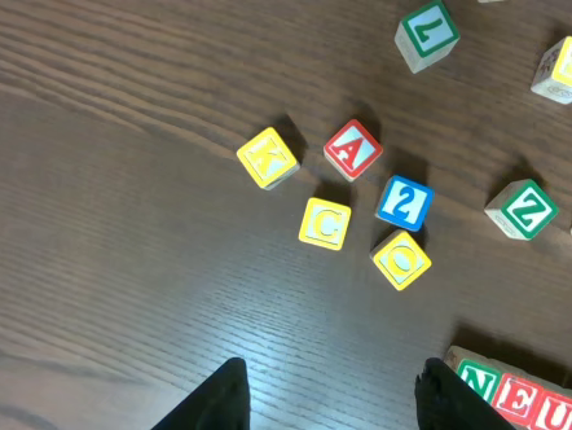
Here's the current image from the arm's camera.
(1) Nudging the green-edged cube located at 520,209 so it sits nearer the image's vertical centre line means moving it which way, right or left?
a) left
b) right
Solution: a)
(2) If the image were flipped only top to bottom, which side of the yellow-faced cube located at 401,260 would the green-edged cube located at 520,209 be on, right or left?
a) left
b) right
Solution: b)
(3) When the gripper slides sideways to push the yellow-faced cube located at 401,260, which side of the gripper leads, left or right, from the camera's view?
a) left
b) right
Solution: b)
